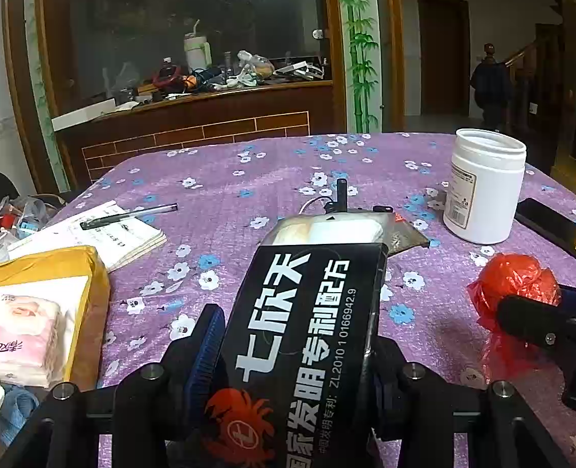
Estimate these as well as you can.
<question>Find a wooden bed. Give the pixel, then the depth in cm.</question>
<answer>I can't spot any wooden bed.</answer>
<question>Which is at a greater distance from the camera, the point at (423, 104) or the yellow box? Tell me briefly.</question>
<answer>The farther one is the point at (423, 104).</answer>
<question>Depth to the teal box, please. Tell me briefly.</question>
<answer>I don't see any teal box in this image.</answer>
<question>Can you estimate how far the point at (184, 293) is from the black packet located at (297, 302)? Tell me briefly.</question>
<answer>About 18.2cm apart.</answer>
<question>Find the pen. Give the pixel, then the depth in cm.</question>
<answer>(113, 219), 37.2cm</answer>
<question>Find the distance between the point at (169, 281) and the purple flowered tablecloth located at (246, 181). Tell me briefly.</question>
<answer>Estimated: 22.5cm.</answer>
